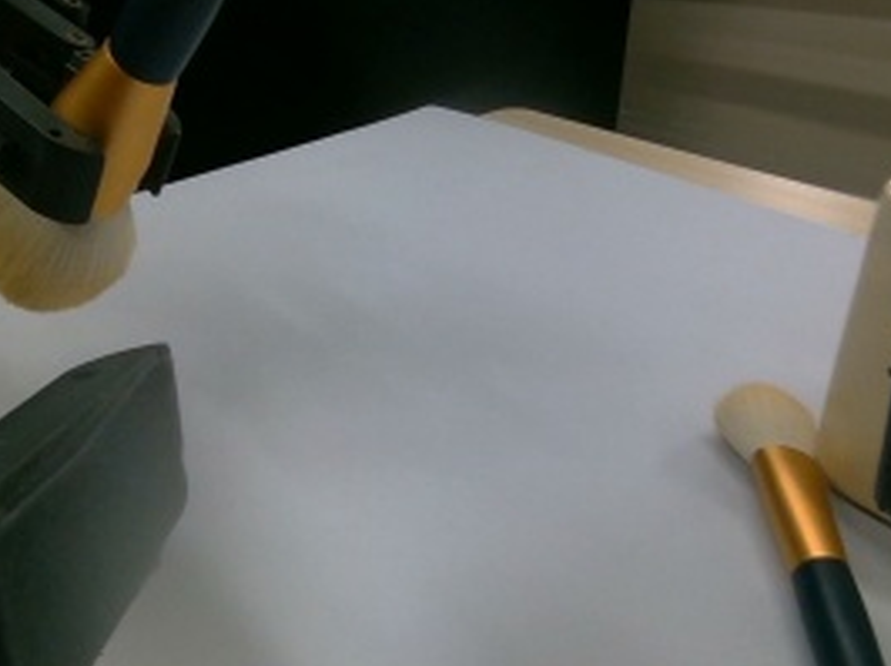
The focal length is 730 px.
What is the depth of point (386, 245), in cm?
43.1
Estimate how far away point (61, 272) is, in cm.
20.4
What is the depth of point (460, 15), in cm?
115.2
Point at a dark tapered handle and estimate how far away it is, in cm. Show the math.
Position in the image: (829, 594)
Edge pixels: (814, 654), (871, 635)
Apparent size = √((871 − 814)² + (654 − 635)²) = 60 px
Actual size ≈ 1.5 cm
Depth = focal length × actual size ÷ apparent size = 730 × 1.5 ÷ 60 = 18.2 cm
